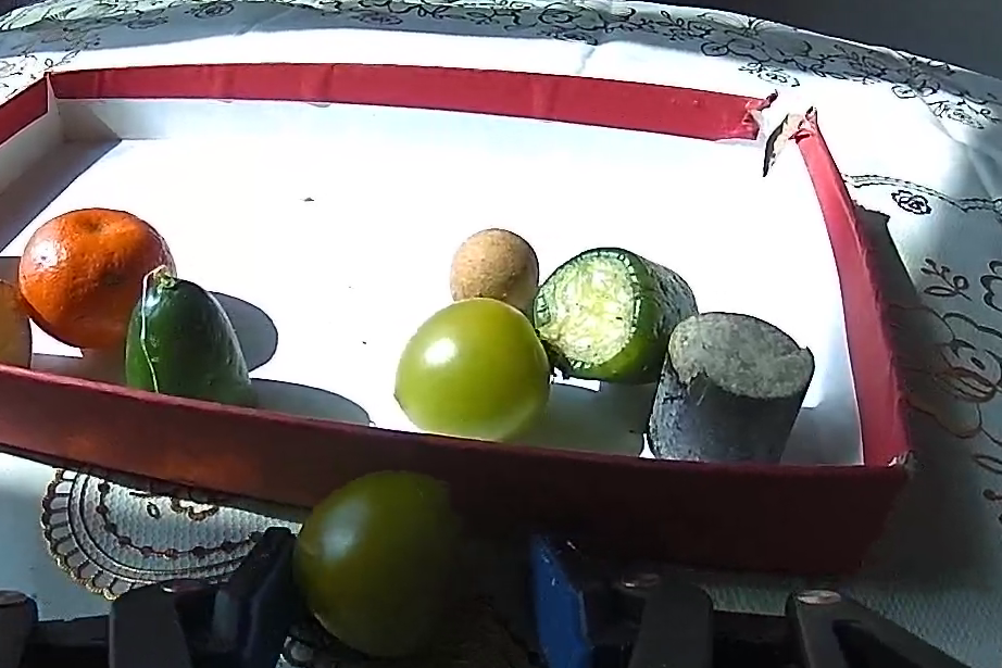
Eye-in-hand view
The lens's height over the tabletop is 0.142 m.
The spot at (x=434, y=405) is 0.021 m above the tabletop.
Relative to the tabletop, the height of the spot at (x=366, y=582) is 0.038 m.
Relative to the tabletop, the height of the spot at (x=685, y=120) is 0.026 m.
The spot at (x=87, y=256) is 0.036 m above the tabletop.
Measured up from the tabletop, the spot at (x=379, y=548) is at 0.041 m.
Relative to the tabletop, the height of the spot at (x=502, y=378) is 0.026 m.
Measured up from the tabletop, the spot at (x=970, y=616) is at 0.000 m.
